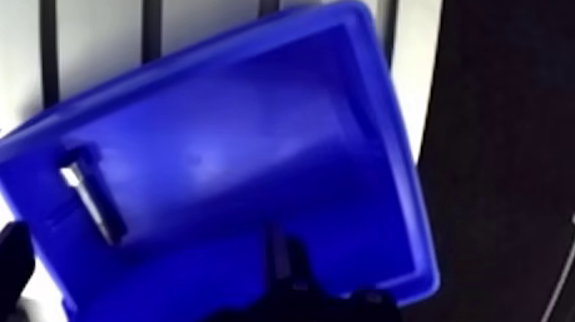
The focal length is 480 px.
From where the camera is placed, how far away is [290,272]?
0.130 m

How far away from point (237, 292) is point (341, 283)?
4.8 centimetres

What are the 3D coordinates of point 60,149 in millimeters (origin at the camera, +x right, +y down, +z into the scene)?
(-109, -6, 214)

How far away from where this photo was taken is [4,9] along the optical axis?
0.618 feet

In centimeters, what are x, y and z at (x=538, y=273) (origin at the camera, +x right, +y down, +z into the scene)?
(85.4, 36.6, 142.8)

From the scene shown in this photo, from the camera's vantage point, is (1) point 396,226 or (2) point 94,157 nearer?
(1) point 396,226

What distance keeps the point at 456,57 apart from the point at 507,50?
15.5cm

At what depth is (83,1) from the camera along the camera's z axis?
0.191m

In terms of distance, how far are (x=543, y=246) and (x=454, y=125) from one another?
56.2 cm

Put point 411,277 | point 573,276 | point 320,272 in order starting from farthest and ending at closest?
point 573,276, point 320,272, point 411,277

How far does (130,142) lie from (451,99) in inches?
43.38

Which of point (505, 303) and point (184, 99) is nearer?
point (184, 99)

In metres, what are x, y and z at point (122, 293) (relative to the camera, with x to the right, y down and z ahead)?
(-0.079, 0.064, 0.216)

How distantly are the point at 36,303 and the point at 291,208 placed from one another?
16.5 cm

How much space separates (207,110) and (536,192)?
1357 millimetres

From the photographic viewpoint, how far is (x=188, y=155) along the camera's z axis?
8.63 inches

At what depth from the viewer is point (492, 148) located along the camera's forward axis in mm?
1249

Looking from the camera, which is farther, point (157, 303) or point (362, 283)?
point (157, 303)

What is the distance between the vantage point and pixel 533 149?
125.6 centimetres

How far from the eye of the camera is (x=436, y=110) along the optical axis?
1199mm

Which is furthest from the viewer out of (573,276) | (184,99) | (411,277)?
(573,276)

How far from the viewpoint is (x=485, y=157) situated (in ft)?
4.129

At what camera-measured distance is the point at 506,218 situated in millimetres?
1338
